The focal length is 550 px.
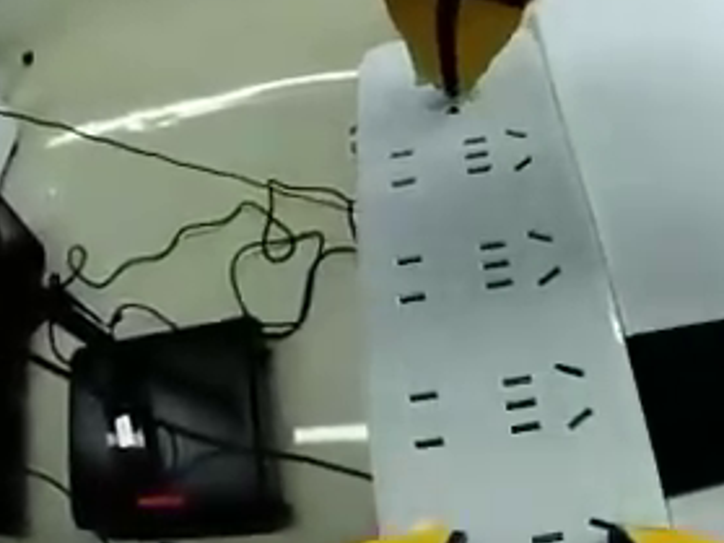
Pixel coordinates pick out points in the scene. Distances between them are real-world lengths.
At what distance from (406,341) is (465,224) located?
0.133 feet

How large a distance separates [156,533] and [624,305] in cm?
98.4

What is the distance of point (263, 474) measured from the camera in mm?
867

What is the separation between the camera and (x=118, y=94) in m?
1.487

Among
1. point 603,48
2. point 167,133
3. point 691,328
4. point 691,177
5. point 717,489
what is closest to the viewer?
point 717,489

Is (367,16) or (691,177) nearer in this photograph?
(691,177)

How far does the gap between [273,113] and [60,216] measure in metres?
0.639

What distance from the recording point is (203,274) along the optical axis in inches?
44.20

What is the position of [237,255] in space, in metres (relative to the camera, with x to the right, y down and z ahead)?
(-0.264, -0.032, 1.125)

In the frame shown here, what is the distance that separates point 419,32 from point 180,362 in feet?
2.959

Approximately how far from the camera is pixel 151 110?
1412 mm

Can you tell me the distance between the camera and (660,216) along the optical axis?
163 mm

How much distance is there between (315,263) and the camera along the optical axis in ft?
3.552

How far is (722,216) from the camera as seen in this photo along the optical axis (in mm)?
158

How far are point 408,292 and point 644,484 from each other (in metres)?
0.084

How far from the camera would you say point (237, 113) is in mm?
1333

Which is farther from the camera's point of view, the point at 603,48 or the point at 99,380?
the point at 99,380

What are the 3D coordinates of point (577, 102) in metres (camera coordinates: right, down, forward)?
(0.080, -0.066, 0.192)

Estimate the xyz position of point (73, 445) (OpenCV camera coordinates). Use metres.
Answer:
(-0.600, 0.325, 0.942)

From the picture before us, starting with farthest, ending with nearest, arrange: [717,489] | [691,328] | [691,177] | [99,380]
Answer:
[99,380]
[691,177]
[691,328]
[717,489]

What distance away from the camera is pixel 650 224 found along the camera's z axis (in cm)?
16.2

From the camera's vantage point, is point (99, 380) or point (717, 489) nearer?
point (717, 489)

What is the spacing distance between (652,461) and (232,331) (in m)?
0.907
